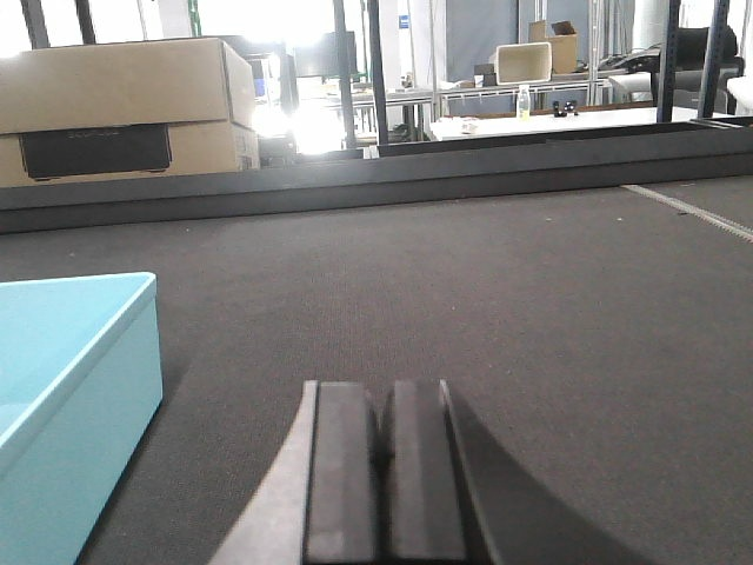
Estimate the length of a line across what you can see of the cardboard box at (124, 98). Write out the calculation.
Actual span ≈ 20.7 cm
Edge pixels: (121, 44), (130, 177)
Apparent span = sqrt((130 - 121)^2 + (177 - 44)^2) = 133 px
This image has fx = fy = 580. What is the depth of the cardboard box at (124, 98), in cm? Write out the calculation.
Depth = focal length * actual span / apparent span = 580 * 20.7 / 133 = 90.3 cm
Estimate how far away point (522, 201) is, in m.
0.929
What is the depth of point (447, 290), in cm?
60.9
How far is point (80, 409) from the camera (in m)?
0.311
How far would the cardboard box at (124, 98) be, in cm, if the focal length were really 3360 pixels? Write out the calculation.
Depth = focal length * actual span / apparent span = 3360 * 20.7 / 133 = 522.9 cm
